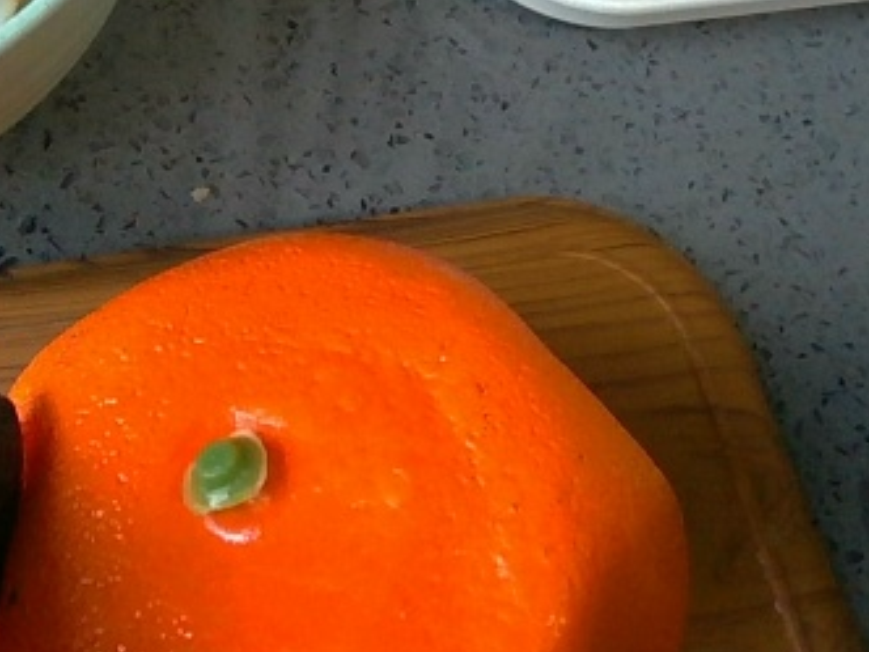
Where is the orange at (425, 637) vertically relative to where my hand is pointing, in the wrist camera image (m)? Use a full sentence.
Looking through the wrist camera, the vertical separation between the gripper's forward line and the orange at (425, 637) is 0.002 meters down.
